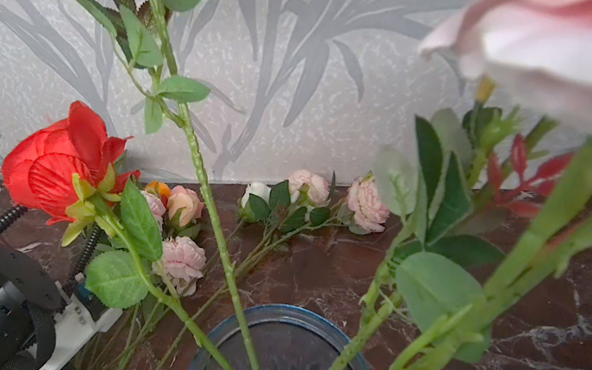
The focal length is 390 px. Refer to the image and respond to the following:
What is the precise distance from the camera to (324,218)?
23.90 inches

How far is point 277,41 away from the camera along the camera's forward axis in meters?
0.584

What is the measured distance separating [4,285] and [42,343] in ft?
0.160

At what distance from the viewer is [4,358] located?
0.218m

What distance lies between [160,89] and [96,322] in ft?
0.729

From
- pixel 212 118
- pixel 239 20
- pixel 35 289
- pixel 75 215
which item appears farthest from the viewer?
pixel 212 118

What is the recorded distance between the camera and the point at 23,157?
7.87 inches

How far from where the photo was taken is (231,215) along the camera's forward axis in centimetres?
63.8

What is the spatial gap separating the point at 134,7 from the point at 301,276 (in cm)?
41.4

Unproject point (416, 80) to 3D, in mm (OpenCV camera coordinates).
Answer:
(154, -135, 610)

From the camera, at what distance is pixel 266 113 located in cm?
65.2

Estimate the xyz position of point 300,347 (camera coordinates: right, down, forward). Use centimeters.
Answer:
(0.0, 9.3, 24.9)

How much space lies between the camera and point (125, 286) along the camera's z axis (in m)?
0.221

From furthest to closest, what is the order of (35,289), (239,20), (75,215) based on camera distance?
(239,20) > (35,289) > (75,215)

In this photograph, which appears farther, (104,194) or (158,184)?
(158,184)

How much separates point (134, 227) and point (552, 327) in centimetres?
46.5

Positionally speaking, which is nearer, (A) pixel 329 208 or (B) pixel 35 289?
(B) pixel 35 289

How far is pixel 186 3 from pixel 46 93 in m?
0.596

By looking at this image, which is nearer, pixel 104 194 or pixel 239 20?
pixel 104 194

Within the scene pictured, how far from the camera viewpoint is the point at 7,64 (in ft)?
2.034

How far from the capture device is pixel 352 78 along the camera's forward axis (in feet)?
2.005

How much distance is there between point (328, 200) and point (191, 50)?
0.994 ft

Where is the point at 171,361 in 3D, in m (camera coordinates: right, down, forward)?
(-0.151, 0.202, 0.449)
